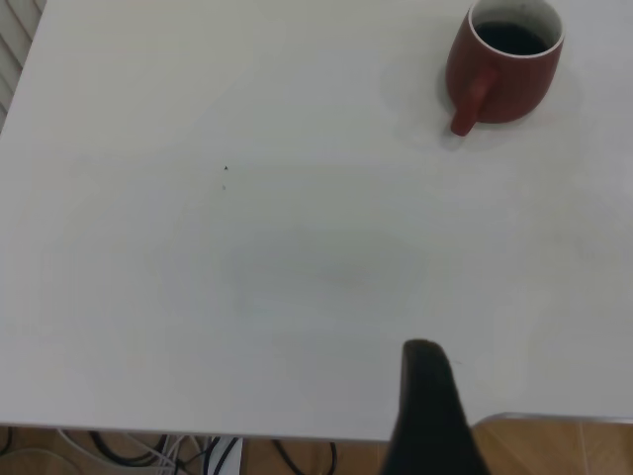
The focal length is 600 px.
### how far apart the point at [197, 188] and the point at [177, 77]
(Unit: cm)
12.8 cm

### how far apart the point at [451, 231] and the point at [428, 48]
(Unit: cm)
20.0 cm

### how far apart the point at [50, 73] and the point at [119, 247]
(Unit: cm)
21.0 cm

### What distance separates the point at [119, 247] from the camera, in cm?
51.9 cm

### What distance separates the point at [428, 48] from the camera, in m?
0.602 m

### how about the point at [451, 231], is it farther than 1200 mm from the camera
nope

